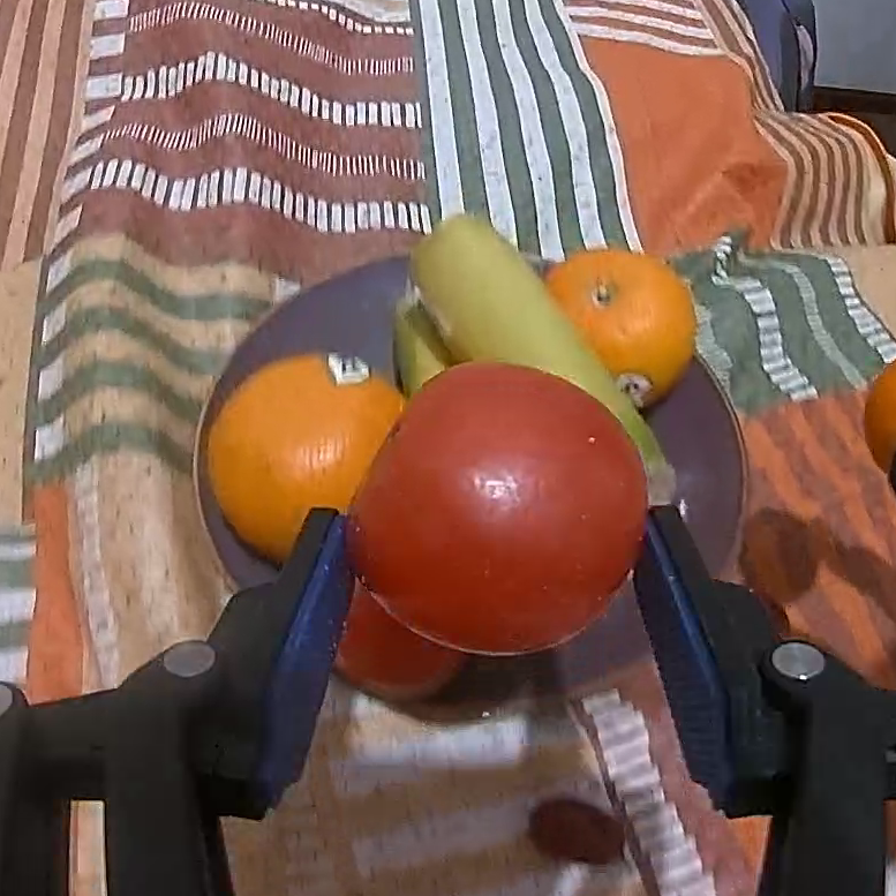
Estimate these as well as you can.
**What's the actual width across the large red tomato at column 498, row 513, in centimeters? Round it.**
4 cm.

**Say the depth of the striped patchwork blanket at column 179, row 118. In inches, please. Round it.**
12 in.

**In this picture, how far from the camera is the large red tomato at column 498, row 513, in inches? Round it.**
4 in.

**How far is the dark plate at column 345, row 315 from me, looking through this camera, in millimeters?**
273 mm.

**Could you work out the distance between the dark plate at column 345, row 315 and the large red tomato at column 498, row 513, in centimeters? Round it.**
19 cm.

